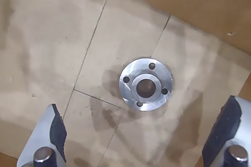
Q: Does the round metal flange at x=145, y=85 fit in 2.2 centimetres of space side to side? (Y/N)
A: N
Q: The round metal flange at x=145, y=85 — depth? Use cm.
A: about 16.8 centimetres
